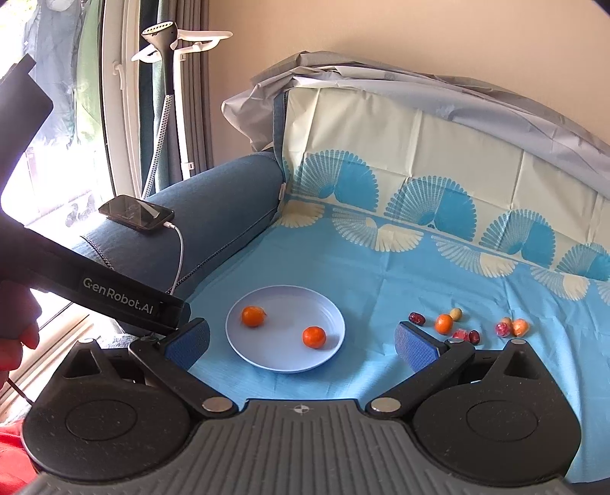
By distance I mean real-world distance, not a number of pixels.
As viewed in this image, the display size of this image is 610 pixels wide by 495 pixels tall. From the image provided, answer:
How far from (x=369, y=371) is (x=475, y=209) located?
0.551m

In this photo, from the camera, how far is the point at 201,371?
37.8 centimetres

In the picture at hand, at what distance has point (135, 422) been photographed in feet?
0.147

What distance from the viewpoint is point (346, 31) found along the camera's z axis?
713 mm

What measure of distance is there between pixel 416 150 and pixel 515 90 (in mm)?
434

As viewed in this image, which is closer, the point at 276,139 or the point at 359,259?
the point at 359,259

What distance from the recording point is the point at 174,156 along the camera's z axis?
941mm

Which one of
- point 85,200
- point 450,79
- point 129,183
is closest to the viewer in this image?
point 450,79

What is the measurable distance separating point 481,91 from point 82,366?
3.090 feet

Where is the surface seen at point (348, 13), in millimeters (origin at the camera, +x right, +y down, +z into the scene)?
(150, -792, 676)

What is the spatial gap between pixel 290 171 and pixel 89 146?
1162 mm

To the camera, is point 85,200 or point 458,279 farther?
point 85,200

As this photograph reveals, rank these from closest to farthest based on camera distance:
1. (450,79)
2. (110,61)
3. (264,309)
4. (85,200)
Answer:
(264,309) → (450,79) → (110,61) → (85,200)

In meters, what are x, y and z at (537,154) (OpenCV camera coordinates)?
(0.626, -0.268, 0.534)

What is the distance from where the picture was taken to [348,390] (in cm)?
36.1

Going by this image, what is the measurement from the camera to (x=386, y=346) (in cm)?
43.5

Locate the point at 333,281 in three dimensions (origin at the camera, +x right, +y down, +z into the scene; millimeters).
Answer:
(62, 54, 582)

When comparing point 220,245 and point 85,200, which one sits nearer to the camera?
point 220,245

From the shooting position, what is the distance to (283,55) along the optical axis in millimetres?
831

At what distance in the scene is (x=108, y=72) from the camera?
2.454 feet

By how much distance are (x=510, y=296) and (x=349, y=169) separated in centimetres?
53.4

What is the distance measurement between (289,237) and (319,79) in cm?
46.4

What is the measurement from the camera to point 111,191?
3.290ft
